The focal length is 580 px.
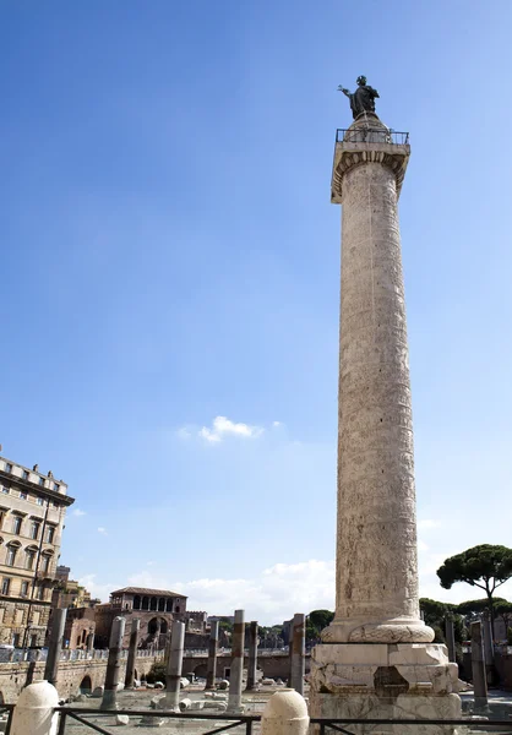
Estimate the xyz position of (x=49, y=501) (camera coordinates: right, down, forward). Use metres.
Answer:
(-15.63, 10.15, 43.81)

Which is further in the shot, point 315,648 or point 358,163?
point 358,163

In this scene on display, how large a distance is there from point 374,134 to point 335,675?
37.4 feet

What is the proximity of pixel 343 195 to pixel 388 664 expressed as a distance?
9.77 m

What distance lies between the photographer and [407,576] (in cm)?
977

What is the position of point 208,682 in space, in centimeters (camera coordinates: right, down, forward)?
(-254, 1696, 3112)

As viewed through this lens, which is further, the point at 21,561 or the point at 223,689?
the point at 21,561

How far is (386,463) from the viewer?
10.3 metres

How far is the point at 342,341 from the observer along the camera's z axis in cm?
1188

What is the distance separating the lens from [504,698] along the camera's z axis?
2727 cm

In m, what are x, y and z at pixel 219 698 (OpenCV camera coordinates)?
(-1.52, 13.98, 24.42)

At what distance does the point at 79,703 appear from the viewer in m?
20.5

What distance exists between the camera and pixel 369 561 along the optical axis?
980 centimetres

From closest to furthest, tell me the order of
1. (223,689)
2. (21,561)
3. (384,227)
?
(384,227) < (223,689) < (21,561)

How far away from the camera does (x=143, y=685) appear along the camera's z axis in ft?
119

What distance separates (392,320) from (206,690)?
83.9ft

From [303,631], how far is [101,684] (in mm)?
22886

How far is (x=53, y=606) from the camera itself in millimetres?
48656

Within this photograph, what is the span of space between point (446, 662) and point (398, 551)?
1.81 meters

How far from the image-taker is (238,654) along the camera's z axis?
22.8 m

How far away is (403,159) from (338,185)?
1684mm

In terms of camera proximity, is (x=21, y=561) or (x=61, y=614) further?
(x=21, y=561)

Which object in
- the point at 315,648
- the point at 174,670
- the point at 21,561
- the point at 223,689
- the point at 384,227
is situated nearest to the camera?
the point at 315,648
